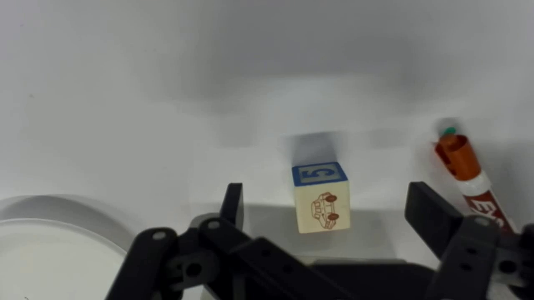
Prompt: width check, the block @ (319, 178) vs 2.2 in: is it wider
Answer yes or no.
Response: no

